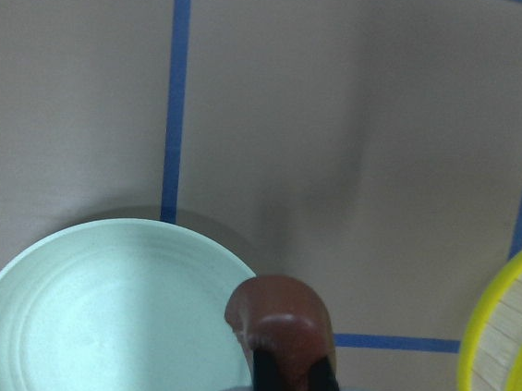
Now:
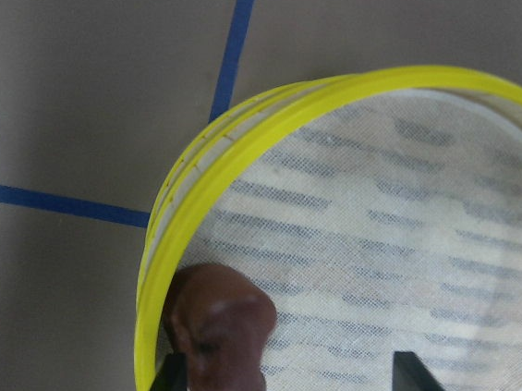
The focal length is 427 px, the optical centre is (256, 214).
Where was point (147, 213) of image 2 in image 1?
[458, 340]
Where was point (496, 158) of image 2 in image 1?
out of view
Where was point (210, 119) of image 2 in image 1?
[508, 258]
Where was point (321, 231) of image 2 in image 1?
out of view
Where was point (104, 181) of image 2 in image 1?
[425, 320]
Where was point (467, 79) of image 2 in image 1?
out of view
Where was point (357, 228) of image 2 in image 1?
out of view
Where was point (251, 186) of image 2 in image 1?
out of view
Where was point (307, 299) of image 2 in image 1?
out of view
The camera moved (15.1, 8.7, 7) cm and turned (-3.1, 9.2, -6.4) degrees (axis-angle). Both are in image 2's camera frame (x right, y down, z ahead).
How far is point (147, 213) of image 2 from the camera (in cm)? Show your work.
Match in image 1: (458, 340)
Lens distortion: small
With the camera's turn undone = (458, 340) rotated by (3.1, -9.2, 6.4) degrees = (365, 325)
Parallax in x = 365 - 147 = 218 px
Pixels from centre = 365 - 256 = 109 px
Depth = (focal length * move right - pixels from centre * move ahead) / parallax = (427 * 15.1 - 109 * 7) / 218 = (6447.7 - 763) / 218 = 5684.7 / 218 = 26.1 cm
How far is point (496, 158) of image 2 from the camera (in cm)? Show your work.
Match in image 1: out of view, so can't triangulate
Depth by eye ~ 20.0 cm
